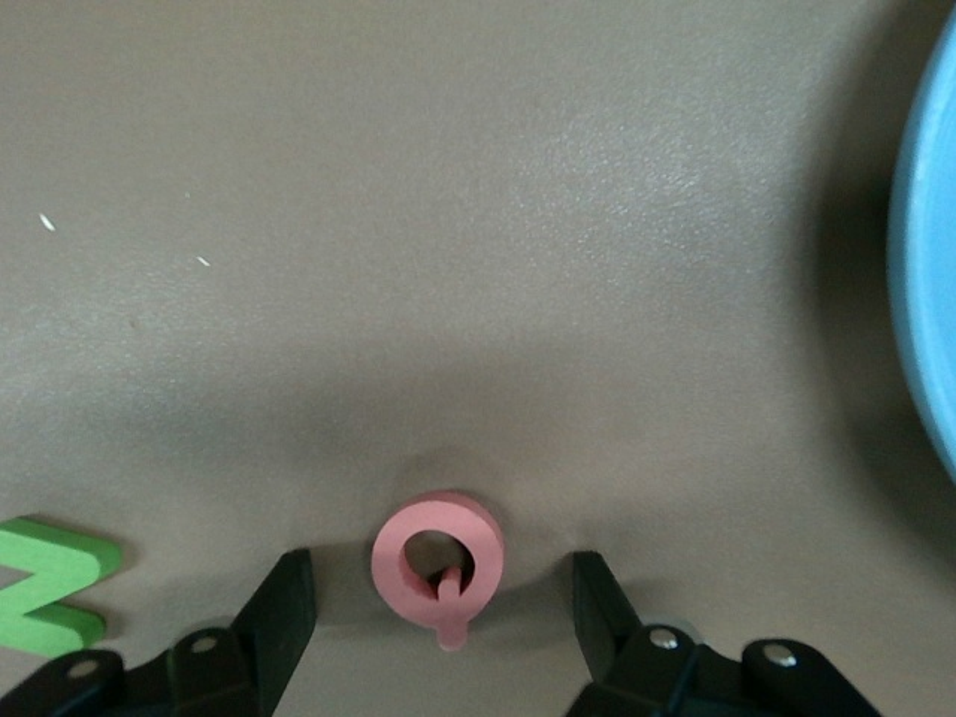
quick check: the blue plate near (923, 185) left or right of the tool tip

right

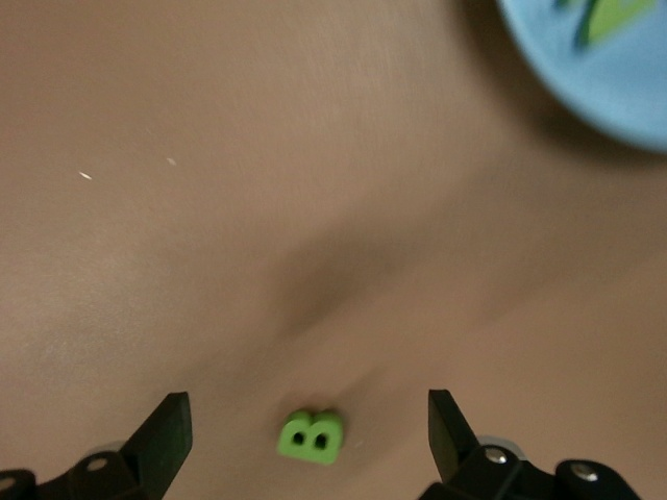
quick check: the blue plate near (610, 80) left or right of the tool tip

right

